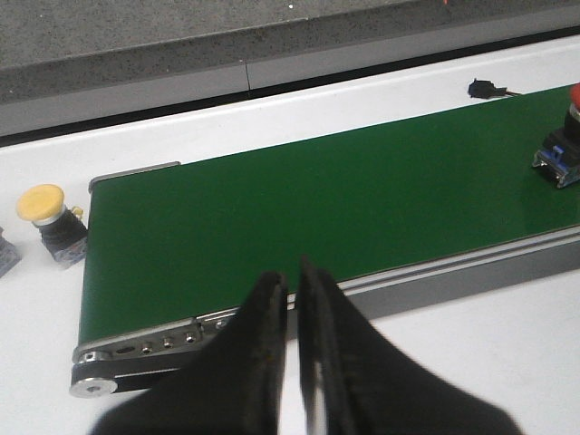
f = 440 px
depth of pixel (72, 298)
Roughly is fine. Don't use digits.
Fifteen inches

depth of pixel (240, 310)
Roughly is fine. Don't use digits.
Four inches

depth of pixel (486, 207)
Roughly is fine. Don't use digits.
Thirteen inches

depth of pixel (157, 214)
Roughly is fine. Don't use digits.
Fourteen inches

depth of pixel (460, 43)
Roughly is fine. Don't use digits.
Twenty-three inches

depth of pixel (525, 326)
Roughly is fine. Don't use digits.
Fourteen inches

What's the camera depth reading for pixel (319, 351)? Roughly is fine. Don't use digits.
Three inches

How far from pixel (486, 207) is pixel (157, 214)? Roughly is fine. Don't use digits.
Ten inches

